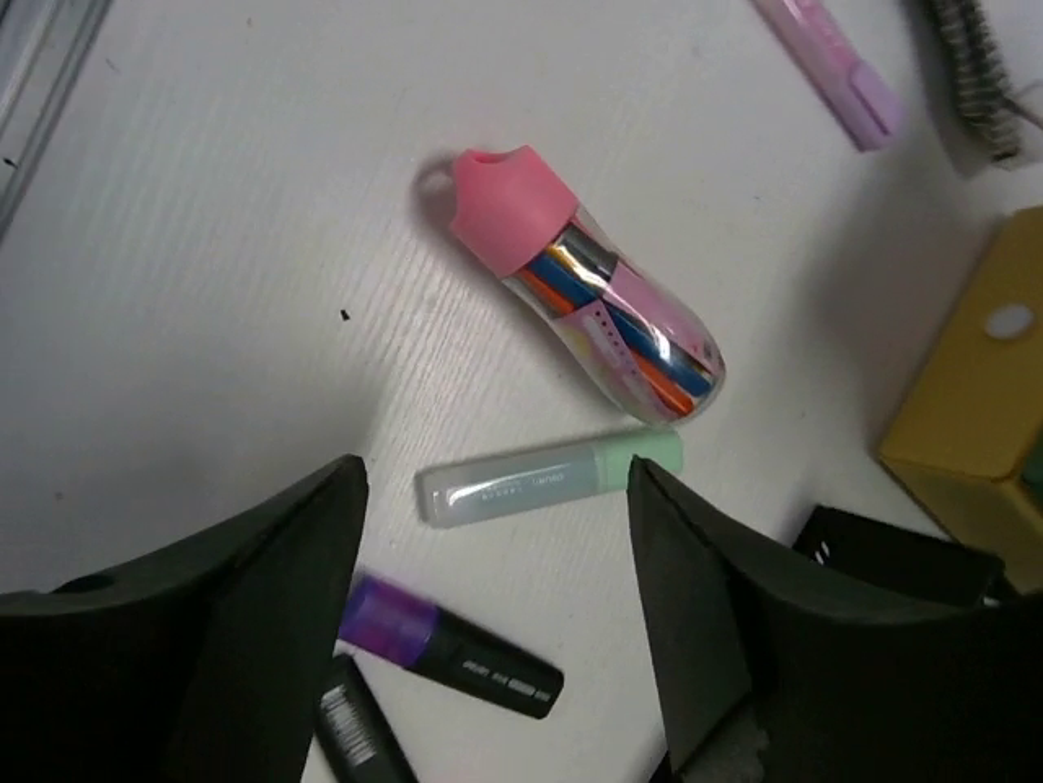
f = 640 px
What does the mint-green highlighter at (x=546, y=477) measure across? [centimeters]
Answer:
~2.5 centimeters
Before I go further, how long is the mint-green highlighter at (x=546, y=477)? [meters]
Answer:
~0.120 meters
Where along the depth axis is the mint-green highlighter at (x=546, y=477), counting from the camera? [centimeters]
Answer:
~26.5 centimeters
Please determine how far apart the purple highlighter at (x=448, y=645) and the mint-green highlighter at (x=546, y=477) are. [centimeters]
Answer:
~7.7 centimeters
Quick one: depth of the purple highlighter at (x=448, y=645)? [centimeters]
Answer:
~25.3 centimeters
